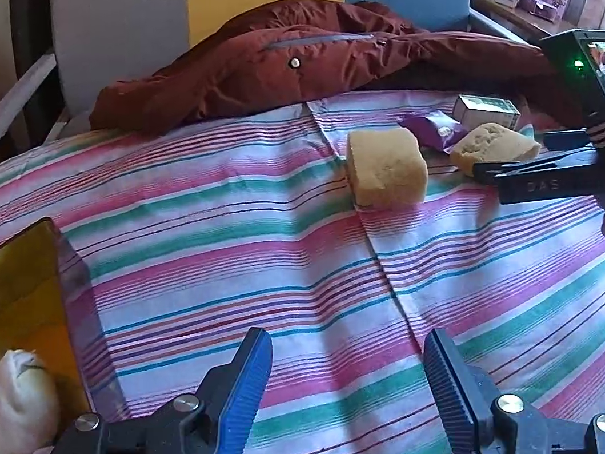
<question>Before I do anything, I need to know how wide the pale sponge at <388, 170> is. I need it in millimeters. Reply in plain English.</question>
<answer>The real-world width of the pale sponge at <388, 170> is close to 58 mm.</answer>
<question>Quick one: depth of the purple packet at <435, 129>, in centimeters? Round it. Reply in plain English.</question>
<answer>The estimated depth of the purple packet at <435, 129> from the camera is 30 cm.</answer>
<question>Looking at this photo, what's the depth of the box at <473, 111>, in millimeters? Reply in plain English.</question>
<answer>The box at <473, 111> is at a depth of 333 mm.</answer>
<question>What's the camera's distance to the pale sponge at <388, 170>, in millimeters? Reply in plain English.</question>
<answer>The pale sponge at <388, 170> appears at a camera distance of 246 mm.</answer>
